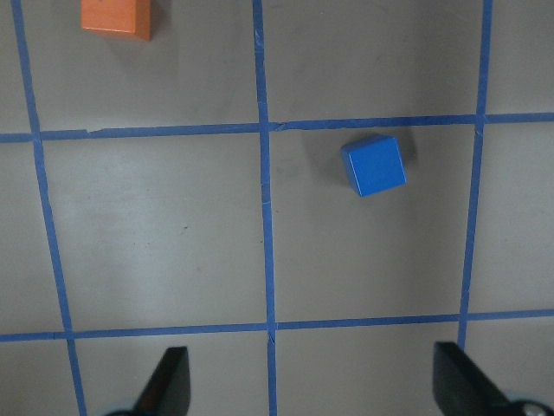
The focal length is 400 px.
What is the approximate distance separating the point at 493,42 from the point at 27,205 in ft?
1.772

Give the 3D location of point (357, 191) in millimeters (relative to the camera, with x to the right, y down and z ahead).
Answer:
(82, -18, 423)

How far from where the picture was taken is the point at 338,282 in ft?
1.589

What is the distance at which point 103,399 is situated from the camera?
51.3cm

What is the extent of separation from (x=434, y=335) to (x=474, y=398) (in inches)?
16.91

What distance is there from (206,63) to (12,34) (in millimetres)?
200

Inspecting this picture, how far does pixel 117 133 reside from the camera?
43.6cm

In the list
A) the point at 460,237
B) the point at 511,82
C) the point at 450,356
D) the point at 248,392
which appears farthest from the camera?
the point at 248,392

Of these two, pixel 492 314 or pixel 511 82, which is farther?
pixel 492 314

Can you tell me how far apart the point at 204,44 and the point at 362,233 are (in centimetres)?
27.0

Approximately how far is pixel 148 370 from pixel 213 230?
0.666ft

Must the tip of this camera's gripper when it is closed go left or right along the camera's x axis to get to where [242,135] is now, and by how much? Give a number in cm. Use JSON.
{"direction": "left", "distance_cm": 5.1}

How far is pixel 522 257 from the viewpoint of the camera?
483 mm

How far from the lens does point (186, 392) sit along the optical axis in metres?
0.142

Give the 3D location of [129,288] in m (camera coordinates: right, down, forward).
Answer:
(-0.178, 0.095, 0.479)

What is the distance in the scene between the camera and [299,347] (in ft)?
1.651

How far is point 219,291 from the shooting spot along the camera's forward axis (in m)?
0.483

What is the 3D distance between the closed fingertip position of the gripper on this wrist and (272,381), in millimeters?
390

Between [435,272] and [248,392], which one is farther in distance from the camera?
[248,392]

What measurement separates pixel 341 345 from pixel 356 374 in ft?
0.155

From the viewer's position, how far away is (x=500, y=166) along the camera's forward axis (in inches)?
17.97

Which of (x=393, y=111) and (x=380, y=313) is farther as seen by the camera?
(x=380, y=313)

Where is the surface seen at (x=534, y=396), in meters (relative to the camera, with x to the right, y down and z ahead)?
(0.340, 0.250, 0.530)

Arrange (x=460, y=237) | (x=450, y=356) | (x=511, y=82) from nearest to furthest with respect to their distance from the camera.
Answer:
1. (x=450, y=356)
2. (x=511, y=82)
3. (x=460, y=237)

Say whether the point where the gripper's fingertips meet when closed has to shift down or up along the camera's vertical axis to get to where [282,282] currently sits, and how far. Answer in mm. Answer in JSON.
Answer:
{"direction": "down", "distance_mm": 31}

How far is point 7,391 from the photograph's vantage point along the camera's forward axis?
50.7 cm

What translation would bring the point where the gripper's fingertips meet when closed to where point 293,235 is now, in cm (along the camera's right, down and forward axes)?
(0.5, -2.6, 30.9)
